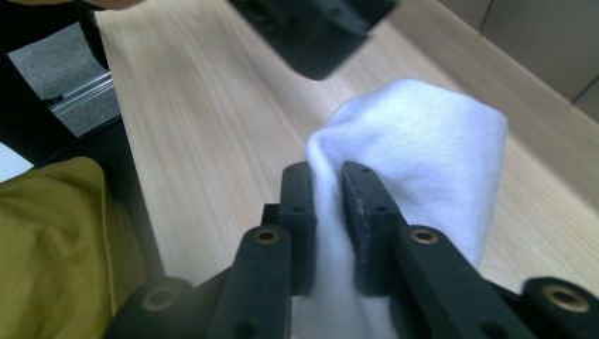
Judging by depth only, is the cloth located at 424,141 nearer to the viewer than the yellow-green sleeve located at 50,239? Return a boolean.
true

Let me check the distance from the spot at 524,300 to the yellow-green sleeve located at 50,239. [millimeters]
Close to 259 millimeters.

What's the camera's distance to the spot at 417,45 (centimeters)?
That's 17.4 centimeters.

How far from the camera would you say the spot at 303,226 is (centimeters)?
Somewhere near 7.4 centimeters.

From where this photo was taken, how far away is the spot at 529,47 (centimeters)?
14.6 centimeters, roughly.

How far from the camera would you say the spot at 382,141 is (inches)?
That's 3.8 inches.

